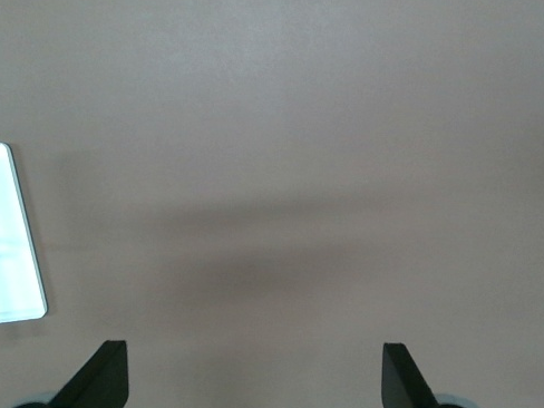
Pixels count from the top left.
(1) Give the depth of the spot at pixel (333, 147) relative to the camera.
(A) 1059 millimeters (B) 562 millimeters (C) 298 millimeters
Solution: (B)
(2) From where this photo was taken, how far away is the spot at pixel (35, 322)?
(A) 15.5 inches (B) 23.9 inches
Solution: (B)
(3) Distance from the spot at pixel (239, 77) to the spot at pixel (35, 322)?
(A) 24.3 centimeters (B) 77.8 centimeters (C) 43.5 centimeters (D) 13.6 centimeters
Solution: (C)
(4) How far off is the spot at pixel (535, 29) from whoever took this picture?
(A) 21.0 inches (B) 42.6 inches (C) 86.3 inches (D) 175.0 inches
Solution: (A)
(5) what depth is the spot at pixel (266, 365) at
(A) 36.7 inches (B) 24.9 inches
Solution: (B)
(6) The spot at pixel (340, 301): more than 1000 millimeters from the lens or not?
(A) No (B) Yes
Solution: (A)
